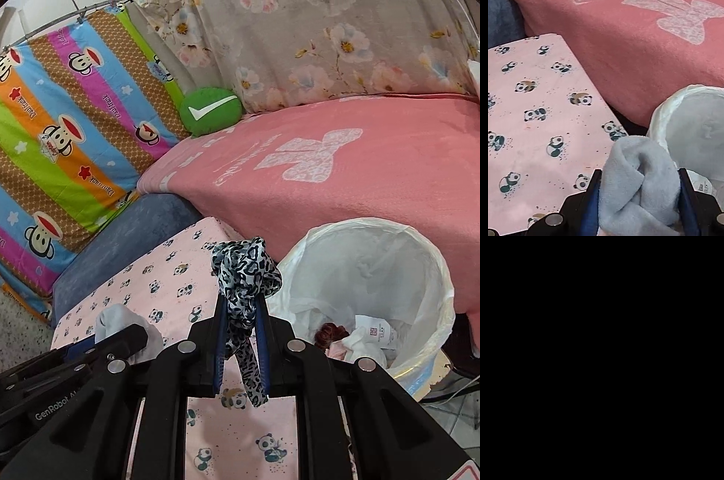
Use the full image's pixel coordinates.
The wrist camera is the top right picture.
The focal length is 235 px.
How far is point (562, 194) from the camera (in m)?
0.254
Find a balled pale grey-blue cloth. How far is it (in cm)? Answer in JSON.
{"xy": [642, 202], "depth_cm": 9.6}
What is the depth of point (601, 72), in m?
0.550
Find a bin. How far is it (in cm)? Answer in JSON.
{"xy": [697, 99], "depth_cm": 40.0}
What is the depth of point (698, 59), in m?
0.415
